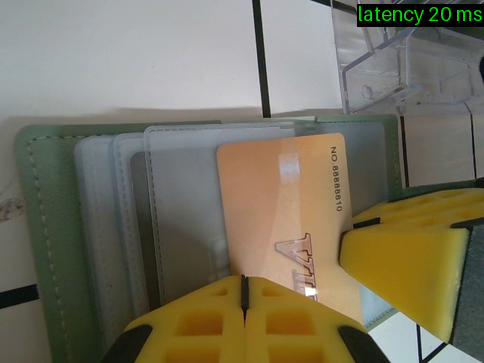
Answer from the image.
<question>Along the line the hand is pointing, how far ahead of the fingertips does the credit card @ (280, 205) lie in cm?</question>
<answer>Roughly 1.9 cm</answer>
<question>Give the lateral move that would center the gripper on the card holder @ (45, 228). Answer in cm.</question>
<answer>Left by 5.0 cm</answer>
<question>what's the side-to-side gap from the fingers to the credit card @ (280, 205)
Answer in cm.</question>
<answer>Right by 1.2 cm</answer>
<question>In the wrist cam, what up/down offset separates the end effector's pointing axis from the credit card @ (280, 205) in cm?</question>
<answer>Up by 2.0 cm</answer>
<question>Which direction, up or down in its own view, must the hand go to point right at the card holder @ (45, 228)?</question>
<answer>Up</answer>
